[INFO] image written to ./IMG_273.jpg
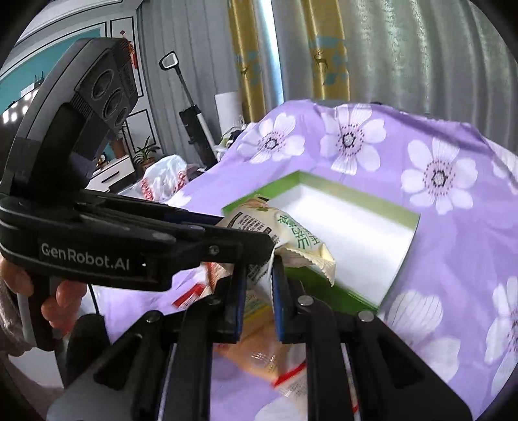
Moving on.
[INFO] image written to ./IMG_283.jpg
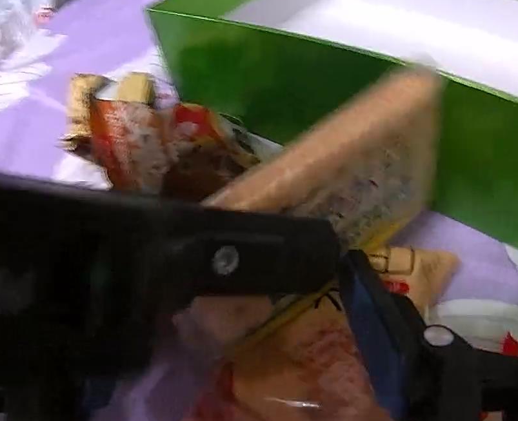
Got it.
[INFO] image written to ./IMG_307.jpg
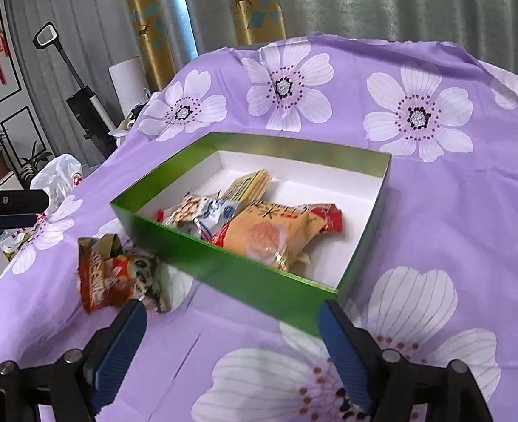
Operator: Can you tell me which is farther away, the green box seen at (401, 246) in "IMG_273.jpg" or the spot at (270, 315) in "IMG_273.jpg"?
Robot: the green box seen at (401, 246) in "IMG_273.jpg"
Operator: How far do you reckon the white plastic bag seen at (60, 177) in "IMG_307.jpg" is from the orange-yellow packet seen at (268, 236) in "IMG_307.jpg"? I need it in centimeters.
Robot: approximately 83.5 cm
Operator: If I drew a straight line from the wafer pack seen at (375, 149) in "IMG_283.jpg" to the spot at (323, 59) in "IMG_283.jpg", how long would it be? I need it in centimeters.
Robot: approximately 6.0 cm
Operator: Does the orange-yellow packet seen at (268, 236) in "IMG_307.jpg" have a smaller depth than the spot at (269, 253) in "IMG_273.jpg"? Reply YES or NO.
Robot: NO
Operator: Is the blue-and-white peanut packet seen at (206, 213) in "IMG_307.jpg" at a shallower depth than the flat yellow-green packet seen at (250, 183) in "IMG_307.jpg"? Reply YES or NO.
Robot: YES
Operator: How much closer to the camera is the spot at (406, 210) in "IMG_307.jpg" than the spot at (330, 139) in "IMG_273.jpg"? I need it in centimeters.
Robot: 27.0 cm
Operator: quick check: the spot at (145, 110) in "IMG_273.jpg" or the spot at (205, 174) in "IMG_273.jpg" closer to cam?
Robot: the spot at (205, 174) in "IMG_273.jpg"
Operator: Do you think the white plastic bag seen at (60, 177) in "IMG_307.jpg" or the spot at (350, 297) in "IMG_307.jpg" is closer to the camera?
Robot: the spot at (350, 297) in "IMG_307.jpg"
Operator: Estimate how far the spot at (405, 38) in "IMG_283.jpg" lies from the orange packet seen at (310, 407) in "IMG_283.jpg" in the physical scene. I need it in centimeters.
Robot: approximately 26.6 cm
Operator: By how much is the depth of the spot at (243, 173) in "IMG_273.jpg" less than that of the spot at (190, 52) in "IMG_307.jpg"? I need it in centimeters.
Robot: 38.1 cm
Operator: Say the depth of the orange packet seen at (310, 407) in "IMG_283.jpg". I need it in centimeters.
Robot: approximately 10.2 cm
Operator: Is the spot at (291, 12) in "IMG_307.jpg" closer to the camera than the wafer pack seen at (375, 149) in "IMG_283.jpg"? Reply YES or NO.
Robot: NO
